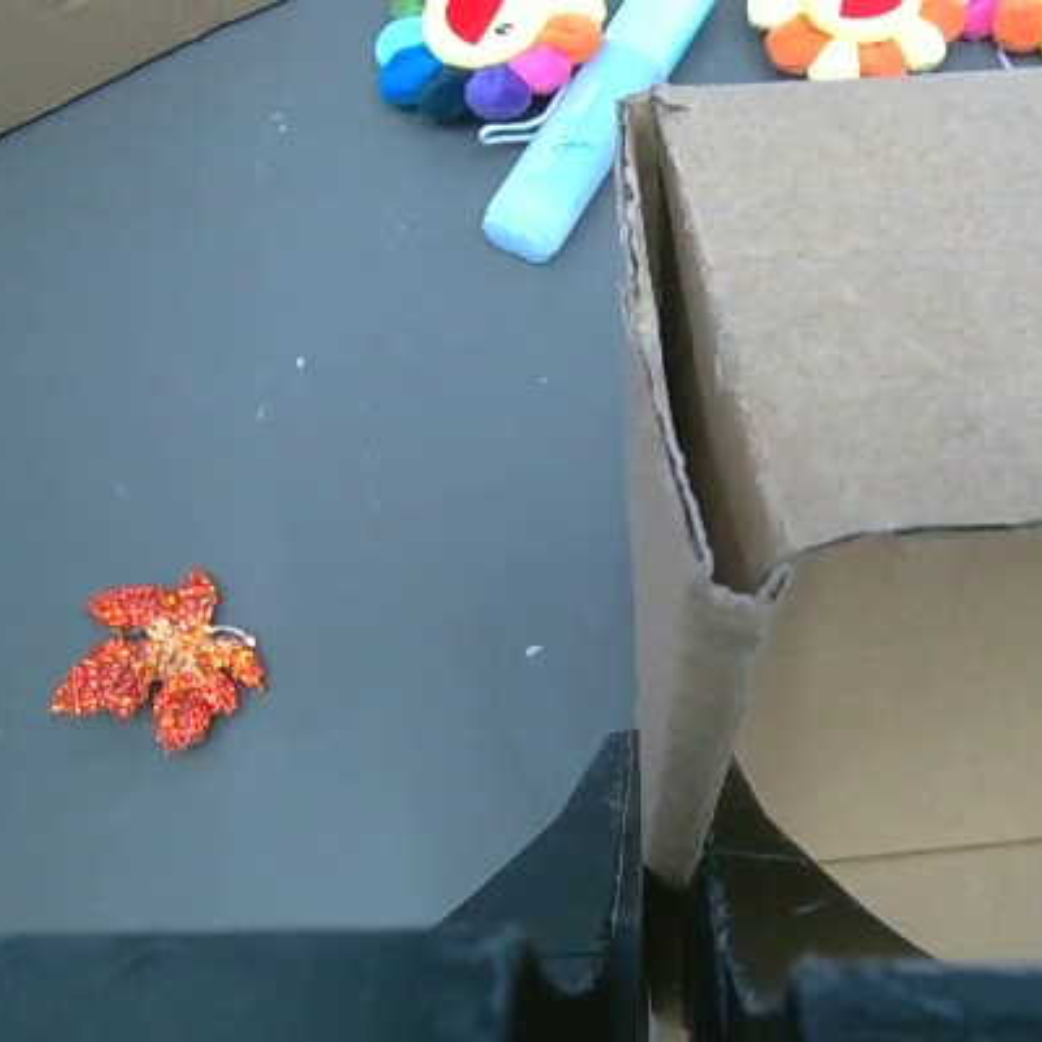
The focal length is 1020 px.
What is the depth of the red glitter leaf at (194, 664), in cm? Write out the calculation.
Physical size: about 3.9 cm
Endpoints: (116, 637), (261, 688)
Apparent size = sqrt((261 - 116)^2 + (688 - 637)^2) = 154 px
Distance = focal length * physical size / apparent size = 1020 * 3.9 / 154 = 25.8 cm
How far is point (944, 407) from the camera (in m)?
0.078
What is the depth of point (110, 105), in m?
0.306
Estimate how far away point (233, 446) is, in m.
0.270
